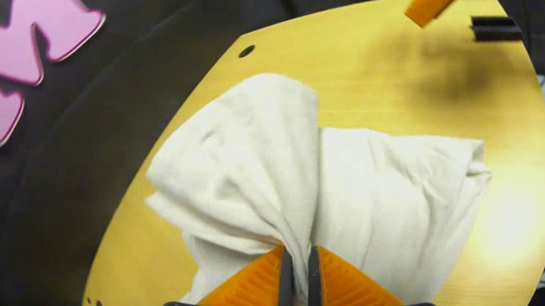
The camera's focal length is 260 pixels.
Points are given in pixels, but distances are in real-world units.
**Question:** I want to know how far pixel x=352, y=244 is from pixel x=125, y=25.
**Answer:** 60.8 centimeters

**Question:** I want to know how far pixel x=132, y=56 is from pixel x=203, y=38.
**Answer:** 19.6 centimeters

**Question:** I want to know how far pixel x=470, y=89 is from pixel x=329, y=279.
**Answer:** 29.7 centimeters

